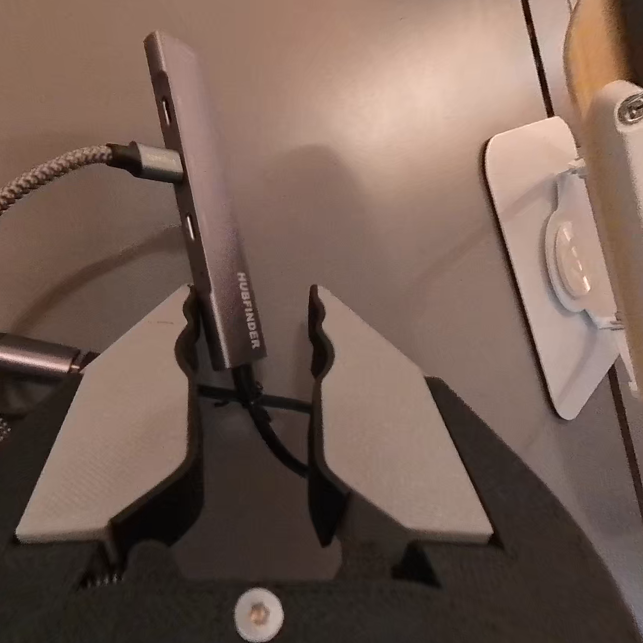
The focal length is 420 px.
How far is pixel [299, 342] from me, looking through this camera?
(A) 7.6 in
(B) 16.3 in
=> A
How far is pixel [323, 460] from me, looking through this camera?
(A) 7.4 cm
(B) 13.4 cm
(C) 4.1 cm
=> A
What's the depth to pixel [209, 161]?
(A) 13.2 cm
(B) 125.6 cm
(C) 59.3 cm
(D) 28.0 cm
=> A
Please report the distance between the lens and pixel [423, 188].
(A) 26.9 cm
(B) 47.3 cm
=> A
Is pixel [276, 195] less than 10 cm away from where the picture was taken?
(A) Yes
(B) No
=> B
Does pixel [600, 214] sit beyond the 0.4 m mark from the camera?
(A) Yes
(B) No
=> B
